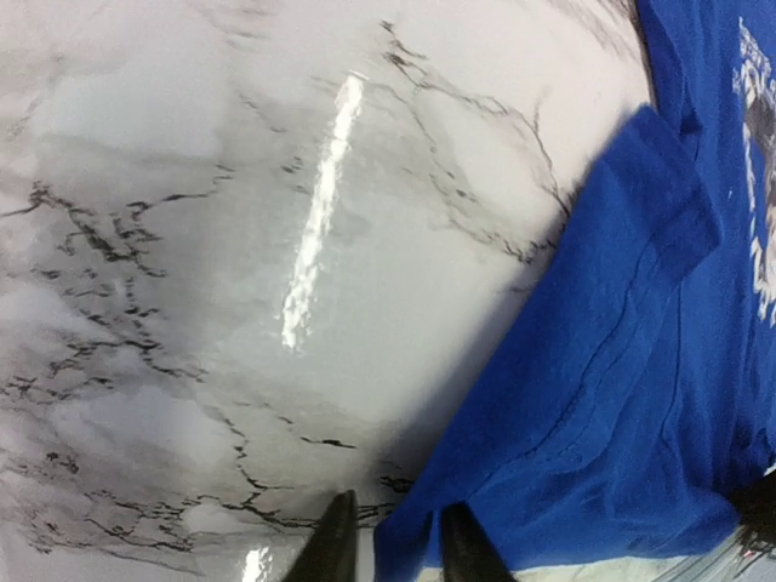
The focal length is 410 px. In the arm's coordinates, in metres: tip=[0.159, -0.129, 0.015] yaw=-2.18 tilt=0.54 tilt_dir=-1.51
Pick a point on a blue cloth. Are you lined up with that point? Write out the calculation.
Blue cloth: at (610, 424)
Where the gripper would land: (384, 493)
Offset right in the image ≈ 0.089 m
Offset up in the image ≈ 0.000 m
Image right, in the arm's axes = (cos(yaw), sin(yaw)) = (cos(-2.18), sin(-2.18)) = (-0.572, -0.820)
Image up, in the arm's axes = (-sin(yaw), cos(yaw)) = (0.820, -0.572)
Move = offset right · image right + offset up · image up = 0.089 · (-0.572, -0.820) + 0.000 · (0.820, -0.572) = (-0.051, -0.073) m
Goal = tip + move = (0.159, -0.129) + (-0.051, -0.073) = (0.108, -0.202) m
Length of the move = √((-0.051)² + (-0.073)²) = 0.089 m
Lined up (within 0.02 m)? 0.089 ≥ 0.02, so no
